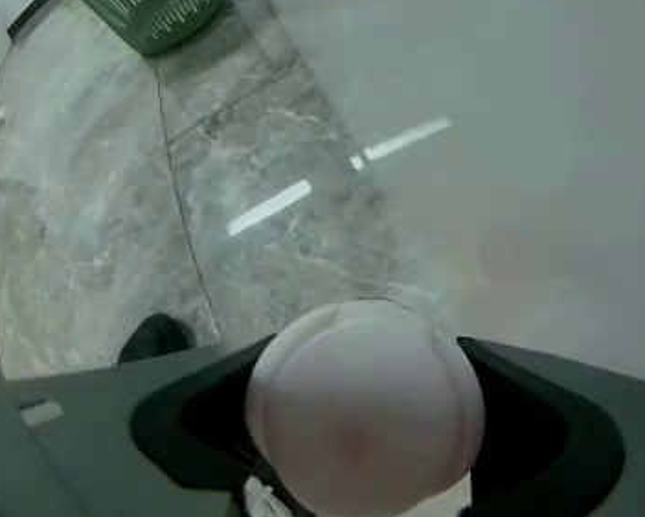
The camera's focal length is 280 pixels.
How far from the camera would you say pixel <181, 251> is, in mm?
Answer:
420 mm.
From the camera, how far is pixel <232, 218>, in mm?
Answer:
404 mm.
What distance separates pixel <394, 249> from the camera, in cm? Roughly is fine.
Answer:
34 cm.
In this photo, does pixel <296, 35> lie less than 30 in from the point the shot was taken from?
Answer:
Yes.
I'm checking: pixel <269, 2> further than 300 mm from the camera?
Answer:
Yes.
